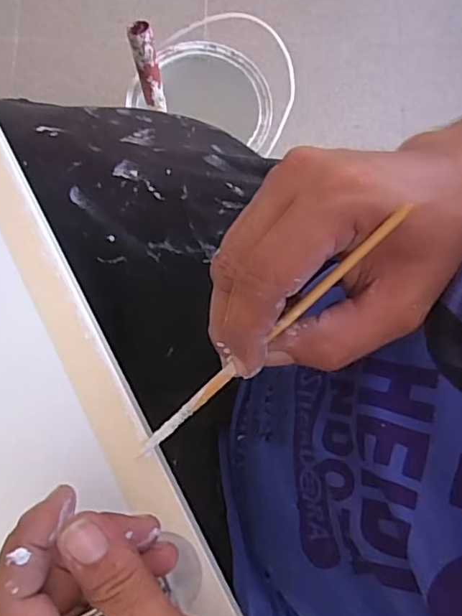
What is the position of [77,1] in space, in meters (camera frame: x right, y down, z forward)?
(-0.246, -0.492, 0.811)

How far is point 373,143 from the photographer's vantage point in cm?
83.3

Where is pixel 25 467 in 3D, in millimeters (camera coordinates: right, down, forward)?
(-199, 153, 507)

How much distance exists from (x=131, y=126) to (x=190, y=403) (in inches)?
8.94

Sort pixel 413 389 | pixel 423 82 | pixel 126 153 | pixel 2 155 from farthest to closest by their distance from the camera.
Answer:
pixel 423 82 → pixel 126 153 → pixel 2 155 → pixel 413 389

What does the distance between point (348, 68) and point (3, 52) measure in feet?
1.77

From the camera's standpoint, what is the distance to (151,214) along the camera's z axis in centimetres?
36.7

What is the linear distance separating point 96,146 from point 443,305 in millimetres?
244

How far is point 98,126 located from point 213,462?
250 millimetres

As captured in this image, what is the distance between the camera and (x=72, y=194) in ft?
1.17

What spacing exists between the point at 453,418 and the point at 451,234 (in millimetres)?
74

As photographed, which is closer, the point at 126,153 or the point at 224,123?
the point at 126,153

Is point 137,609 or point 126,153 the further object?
point 126,153

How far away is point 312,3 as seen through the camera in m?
0.86

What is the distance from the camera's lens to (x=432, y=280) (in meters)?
0.23

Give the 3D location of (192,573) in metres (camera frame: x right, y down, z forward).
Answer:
(-0.021, 0.129, 0.271)

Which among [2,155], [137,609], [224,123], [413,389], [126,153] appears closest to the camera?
[137,609]

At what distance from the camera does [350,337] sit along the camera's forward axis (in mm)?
230

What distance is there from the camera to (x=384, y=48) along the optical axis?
861 millimetres

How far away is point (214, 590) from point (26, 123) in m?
0.32

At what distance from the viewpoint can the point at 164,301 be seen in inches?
14.67

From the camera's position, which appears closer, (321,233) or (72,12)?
(321,233)

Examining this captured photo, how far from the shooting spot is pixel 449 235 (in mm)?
231
